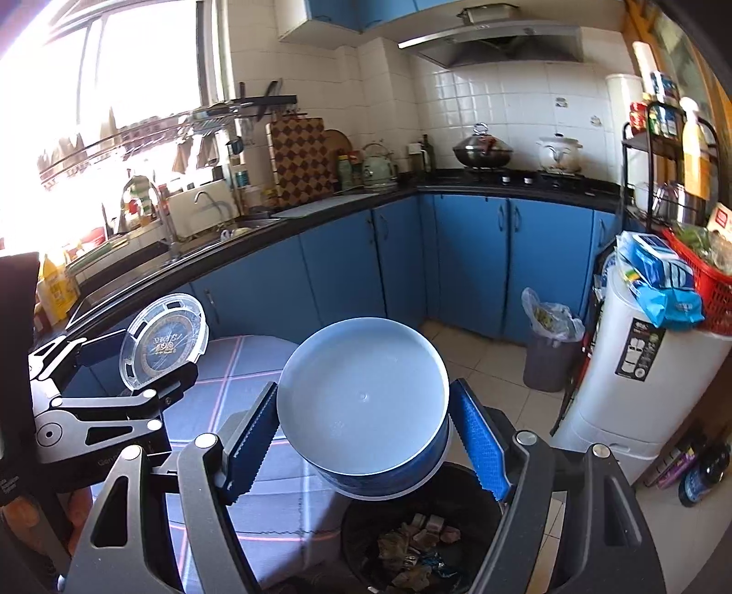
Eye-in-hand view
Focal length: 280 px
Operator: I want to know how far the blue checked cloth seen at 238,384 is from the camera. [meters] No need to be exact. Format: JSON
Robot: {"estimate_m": 0.48}
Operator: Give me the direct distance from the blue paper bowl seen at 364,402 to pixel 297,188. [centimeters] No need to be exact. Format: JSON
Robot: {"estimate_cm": 131}
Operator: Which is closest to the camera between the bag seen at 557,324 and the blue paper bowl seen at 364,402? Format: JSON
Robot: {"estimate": "blue paper bowl"}
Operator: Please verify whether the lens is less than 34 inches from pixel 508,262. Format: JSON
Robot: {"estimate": false}
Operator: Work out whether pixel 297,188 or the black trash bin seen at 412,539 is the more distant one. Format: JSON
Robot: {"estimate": "pixel 297,188"}
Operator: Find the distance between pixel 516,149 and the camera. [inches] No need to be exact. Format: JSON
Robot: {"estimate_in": 49}
